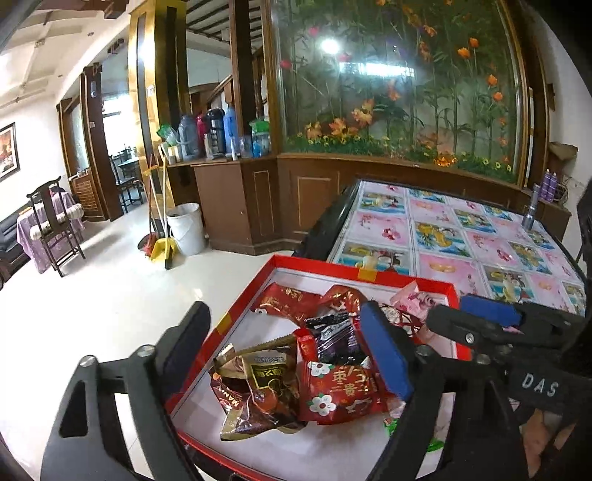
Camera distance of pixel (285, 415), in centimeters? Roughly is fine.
About 12 cm from the camera.
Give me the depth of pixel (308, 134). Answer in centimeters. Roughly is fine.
139 cm from the camera.
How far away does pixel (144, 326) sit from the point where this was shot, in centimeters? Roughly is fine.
Roughly 116 cm from the viewpoint.
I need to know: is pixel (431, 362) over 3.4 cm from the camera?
Yes.
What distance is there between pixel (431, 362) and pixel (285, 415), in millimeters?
Somewhere around 110 mm.
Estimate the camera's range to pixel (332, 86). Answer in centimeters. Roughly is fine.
The depth is 117 cm.
